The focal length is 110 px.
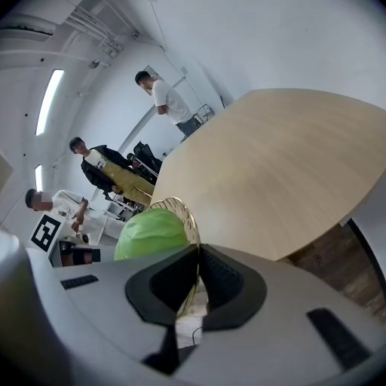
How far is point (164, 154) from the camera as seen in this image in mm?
3180

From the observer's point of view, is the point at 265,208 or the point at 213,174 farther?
the point at 213,174

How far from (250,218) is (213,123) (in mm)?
795

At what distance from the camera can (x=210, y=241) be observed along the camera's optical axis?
0.262m

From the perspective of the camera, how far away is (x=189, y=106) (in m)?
2.324

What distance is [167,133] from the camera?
2.787 metres

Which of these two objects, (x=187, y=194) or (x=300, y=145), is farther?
(x=187, y=194)

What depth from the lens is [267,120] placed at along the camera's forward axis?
1.153ft

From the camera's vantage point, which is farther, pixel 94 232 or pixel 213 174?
pixel 94 232

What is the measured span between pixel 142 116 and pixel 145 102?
1.174 ft

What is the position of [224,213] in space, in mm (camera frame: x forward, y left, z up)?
(281, -80, -53)

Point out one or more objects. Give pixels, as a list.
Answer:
- cabbage [152,232]

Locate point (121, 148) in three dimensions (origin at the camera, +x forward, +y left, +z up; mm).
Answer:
(2846, 2047, 1271)

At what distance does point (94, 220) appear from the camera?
36.23 inches

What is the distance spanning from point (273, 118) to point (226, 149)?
23.0cm

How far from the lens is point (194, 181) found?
18.35 inches

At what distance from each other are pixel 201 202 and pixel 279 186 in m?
0.229

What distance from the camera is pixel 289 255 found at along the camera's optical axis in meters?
0.140
